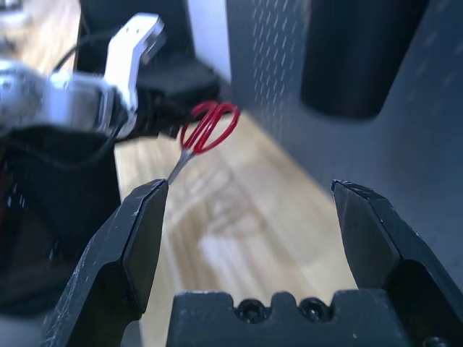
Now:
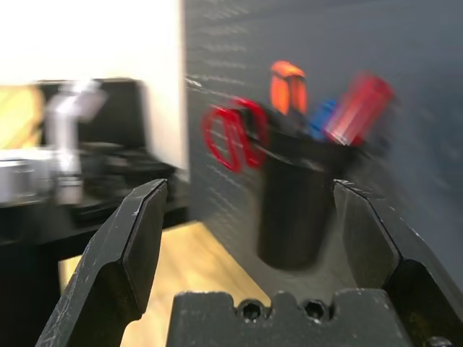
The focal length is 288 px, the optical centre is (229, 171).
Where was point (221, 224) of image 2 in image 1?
[266, 113]
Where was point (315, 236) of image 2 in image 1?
[377, 78]
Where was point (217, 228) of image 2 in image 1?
[263, 118]
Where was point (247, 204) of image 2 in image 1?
[295, 84]
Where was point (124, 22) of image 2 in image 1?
out of view
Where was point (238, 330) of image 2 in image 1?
on the gripper
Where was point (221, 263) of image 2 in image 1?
[266, 153]
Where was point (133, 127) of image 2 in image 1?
[176, 25]
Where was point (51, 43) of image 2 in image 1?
out of view
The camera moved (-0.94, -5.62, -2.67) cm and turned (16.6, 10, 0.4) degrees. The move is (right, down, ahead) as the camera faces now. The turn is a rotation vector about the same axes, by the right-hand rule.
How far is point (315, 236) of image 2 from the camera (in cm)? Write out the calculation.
In image 1: (377, 78)
Lens distortion: small
Corrected for the turn = (377, 78) rotated by (-16.6, -10, -0.4) degrees = (312, 167)
Parallax in y = 167 − 236 = -69 px
Pixels from centre = 167 − 171 = -4 px
Depth = (focal length × move down − pixels from centre × move ahead) / parallax = (288 × (-5.62) − (-4) × (-2.67)) / (-69) = (-1618.56 − 10.68) / (-69) = -1629.24 / (-69) = 23.6 cm
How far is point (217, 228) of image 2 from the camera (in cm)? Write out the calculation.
In image 1: (263, 118)
Lens distortion: small
Corrected for the turn = (263, 118) rotated by (-16.6, -10, -0.4) degrees = (212, 202)
Parallax in y = 202 − 228 = -26 px
Pixels from centre = 202 − 171 = 31 px
Depth = (focal length × move down − pixels from centre × move ahead) / parallax = (288 × (-5.62) − 31 × (-2.67)) / (-26) = (-1618.56 − (-82.77)) / (-26) = -1535.79 / (-26) = 59.1 cm
